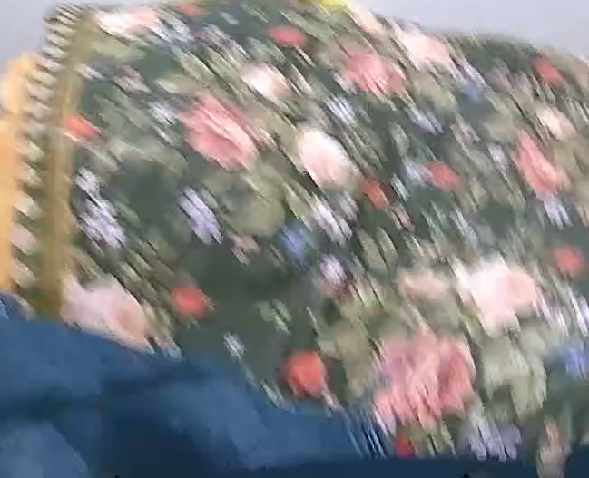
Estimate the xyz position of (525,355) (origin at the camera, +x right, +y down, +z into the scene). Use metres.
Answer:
(0.135, 0.063, 0.298)

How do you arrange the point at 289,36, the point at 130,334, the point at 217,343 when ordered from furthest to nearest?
the point at 289,36
the point at 217,343
the point at 130,334

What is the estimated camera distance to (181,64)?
37.4 cm

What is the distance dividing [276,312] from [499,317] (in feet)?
0.45

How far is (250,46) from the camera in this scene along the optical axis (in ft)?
1.36

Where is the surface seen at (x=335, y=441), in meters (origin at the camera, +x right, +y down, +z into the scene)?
(0.015, 0.072, 0.189)

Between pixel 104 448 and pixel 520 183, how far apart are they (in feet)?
1.15

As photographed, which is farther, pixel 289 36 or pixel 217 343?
pixel 289 36

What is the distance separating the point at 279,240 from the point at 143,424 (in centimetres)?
18.6

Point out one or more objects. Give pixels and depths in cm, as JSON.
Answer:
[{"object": "floral cover", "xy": [380, 190], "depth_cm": 38.5}]

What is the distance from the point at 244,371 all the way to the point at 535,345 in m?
0.18

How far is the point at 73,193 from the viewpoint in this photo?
29.8 cm

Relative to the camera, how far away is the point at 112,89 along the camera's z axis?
1.108ft

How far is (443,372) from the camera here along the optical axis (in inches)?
12.20

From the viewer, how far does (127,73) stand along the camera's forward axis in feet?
1.16

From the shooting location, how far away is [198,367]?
19.8cm

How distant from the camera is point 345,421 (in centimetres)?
20.8

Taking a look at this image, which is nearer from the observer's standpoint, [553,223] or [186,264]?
[186,264]
